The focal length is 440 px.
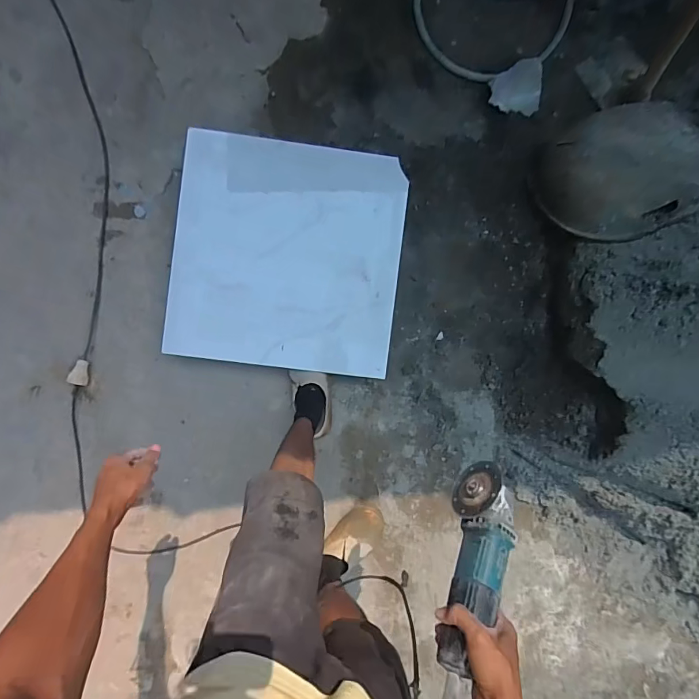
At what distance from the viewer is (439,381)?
49.34 inches

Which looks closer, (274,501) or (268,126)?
(274,501)

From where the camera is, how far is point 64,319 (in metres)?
1.187

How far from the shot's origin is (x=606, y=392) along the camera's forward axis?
1100mm

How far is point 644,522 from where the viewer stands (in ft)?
3.827

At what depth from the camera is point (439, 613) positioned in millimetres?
560

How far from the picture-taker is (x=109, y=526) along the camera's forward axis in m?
0.519

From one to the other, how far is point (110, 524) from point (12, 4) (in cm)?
141.5

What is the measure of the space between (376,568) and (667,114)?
141.0 centimetres

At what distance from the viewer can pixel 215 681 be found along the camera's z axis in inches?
18.76

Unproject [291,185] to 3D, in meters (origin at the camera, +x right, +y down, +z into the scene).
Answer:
(-0.148, -0.419, 1.122)

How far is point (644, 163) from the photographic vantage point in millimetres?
1021

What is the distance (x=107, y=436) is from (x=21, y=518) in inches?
13.55

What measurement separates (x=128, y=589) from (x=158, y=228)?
98.9 centimetres

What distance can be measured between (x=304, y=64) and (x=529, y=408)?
1144 mm

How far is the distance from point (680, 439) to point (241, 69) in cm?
145.2

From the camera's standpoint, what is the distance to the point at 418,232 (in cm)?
125.0

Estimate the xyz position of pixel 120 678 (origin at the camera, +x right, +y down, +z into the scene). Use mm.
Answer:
(-630, 903, 1207)

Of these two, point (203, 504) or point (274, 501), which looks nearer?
point (274, 501)

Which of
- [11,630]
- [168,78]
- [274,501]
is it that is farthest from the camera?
[168,78]

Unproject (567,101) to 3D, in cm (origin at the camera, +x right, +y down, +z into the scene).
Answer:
(60.4, -68.9, 121.9)

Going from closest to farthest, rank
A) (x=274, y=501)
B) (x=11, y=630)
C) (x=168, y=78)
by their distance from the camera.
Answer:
(x=11, y=630)
(x=274, y=501)
(x=168, y=78)
